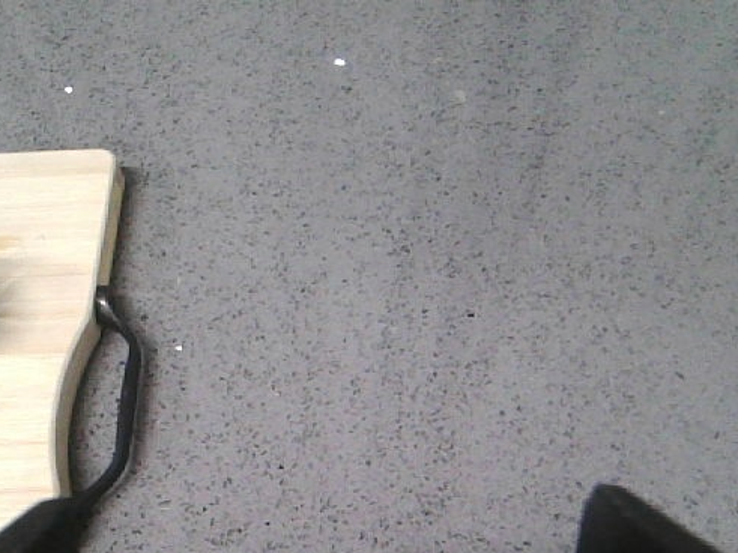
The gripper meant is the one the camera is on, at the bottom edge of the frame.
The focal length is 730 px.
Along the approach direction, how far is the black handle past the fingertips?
20.8 cm
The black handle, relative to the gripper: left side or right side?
Left
